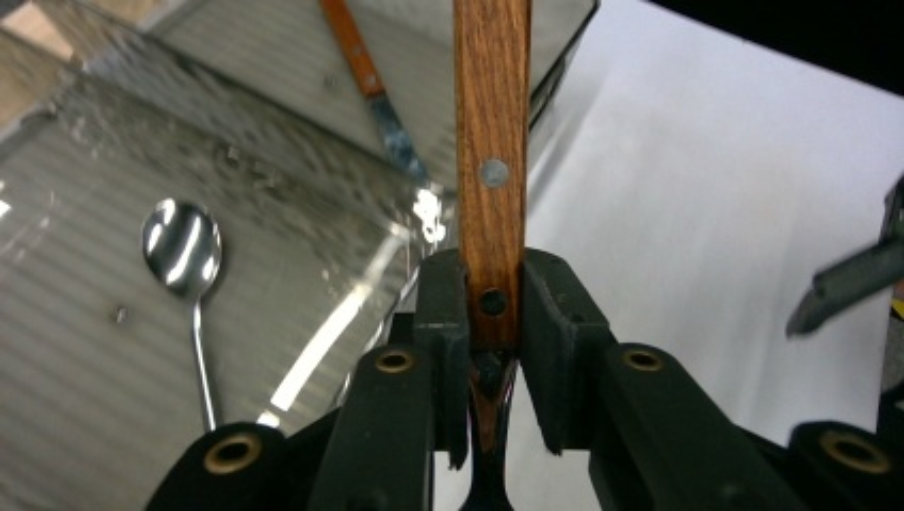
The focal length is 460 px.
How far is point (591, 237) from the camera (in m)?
0.27
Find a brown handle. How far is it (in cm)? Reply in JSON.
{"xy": [491, 22], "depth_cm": 7.7}
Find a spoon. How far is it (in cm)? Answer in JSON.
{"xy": [180, 231], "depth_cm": 22.6}
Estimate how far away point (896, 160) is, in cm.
30.8
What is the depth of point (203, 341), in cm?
22.6
